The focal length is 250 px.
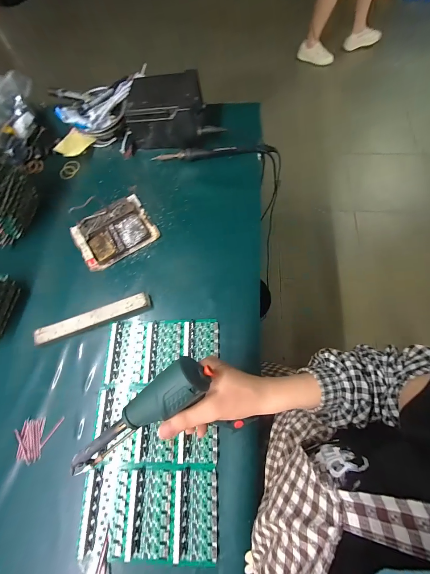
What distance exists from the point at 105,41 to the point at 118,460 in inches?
69.70

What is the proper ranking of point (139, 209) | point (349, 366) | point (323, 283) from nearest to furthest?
point (349, 366)
point (139, 209)
point (323, 283)

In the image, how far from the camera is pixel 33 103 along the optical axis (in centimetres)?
57.0

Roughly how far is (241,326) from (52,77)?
1478 millimetres

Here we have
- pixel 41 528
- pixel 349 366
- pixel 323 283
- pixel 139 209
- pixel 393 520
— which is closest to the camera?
pixel 393 520

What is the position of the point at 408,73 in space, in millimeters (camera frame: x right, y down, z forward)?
(1163, -1281, 1483)

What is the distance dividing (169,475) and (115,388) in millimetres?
148

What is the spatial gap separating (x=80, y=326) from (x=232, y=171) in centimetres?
41.2

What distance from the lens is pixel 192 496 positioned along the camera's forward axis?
33.7cm

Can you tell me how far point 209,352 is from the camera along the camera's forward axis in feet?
1.332

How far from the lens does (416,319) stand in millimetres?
1178

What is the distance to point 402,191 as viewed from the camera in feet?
4.206

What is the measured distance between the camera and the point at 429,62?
145.8 cm

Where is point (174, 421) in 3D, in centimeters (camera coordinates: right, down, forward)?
(-4.2, 13.7, 25.3)

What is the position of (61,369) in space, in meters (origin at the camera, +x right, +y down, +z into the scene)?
(-0.257, 0.139, 0.415)

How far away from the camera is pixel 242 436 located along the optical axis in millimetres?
365

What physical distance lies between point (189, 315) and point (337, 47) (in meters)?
2.295

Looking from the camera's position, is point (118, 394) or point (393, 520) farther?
point (118, 394)

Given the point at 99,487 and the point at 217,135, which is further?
the point at 217,135

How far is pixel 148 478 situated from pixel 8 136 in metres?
0.748

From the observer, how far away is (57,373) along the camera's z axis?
0.415m

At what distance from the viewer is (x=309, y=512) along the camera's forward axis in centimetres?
20.9

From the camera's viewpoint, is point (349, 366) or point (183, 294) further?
point (183, 294)
